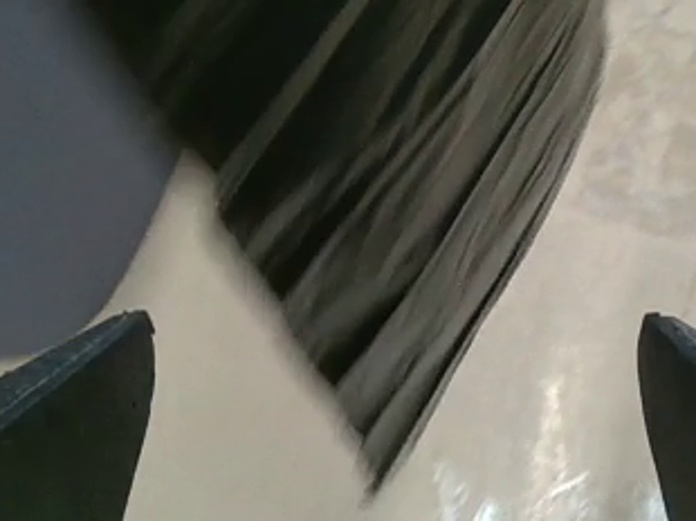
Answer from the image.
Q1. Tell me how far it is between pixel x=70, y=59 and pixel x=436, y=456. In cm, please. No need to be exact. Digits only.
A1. 24

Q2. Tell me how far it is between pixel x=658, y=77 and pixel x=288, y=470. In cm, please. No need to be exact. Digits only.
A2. 29

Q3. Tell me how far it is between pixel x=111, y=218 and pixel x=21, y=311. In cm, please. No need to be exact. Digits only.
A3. 6

